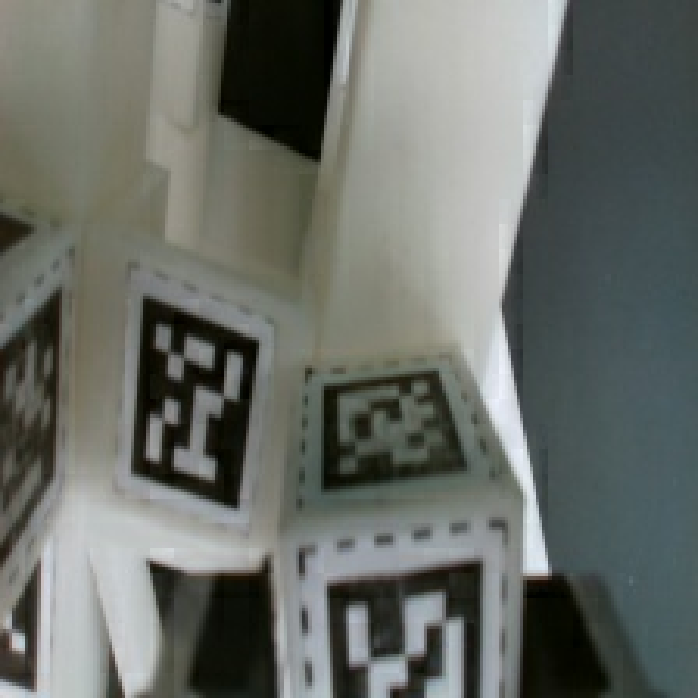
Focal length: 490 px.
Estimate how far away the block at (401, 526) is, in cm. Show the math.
True size ≈ 2.8 cm
Edges: (285, 526), (521, 526)
Apparent size = 521 − 285 = 236 px
Depth = focal length × true size / apparent size = 490 × 2.8 / 236 = 5.8 cm
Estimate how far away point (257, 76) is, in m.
0.173
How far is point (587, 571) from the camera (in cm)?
22.0
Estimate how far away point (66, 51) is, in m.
0.072
